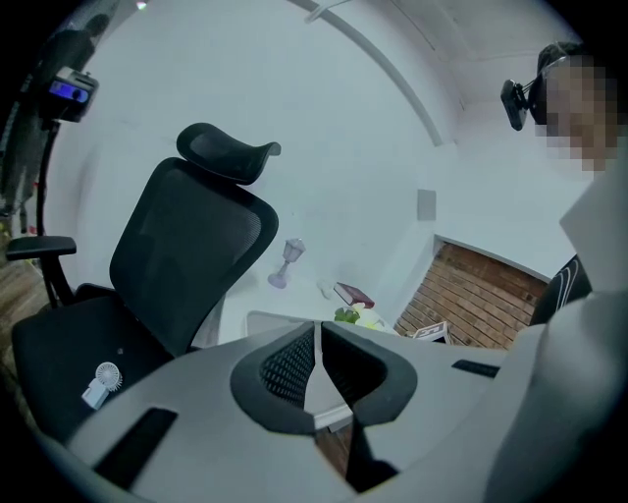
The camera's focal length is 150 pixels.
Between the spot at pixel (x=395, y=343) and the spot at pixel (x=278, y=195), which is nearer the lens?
the spot at pixel (x=395, y=343)
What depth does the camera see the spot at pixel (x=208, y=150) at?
31.1 centimeters
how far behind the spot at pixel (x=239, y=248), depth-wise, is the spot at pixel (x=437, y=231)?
56.5 centimeters
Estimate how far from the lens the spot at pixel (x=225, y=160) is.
30.7 centimeters
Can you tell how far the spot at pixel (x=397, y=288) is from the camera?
94.4 centimeters
